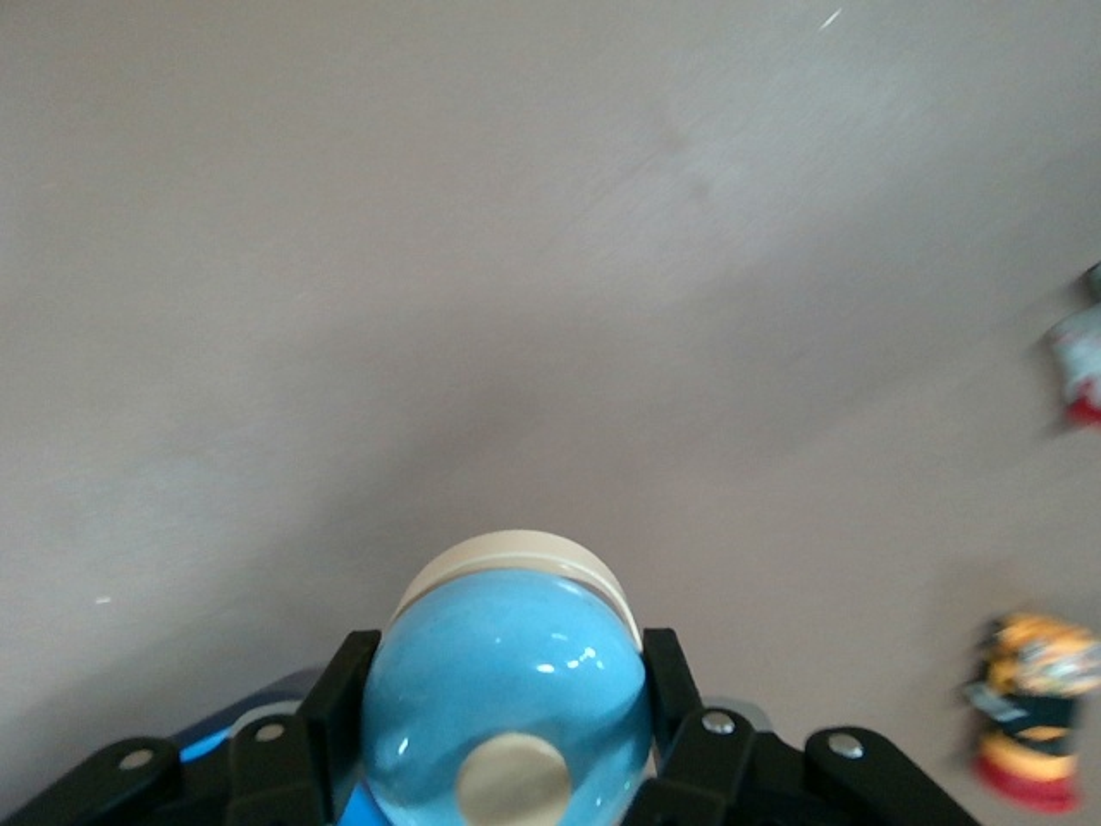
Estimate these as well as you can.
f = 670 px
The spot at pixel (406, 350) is 0.0 centimeters above the table.
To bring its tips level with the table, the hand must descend 13.5 centimeters.
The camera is 28.4 centimeters above the table.
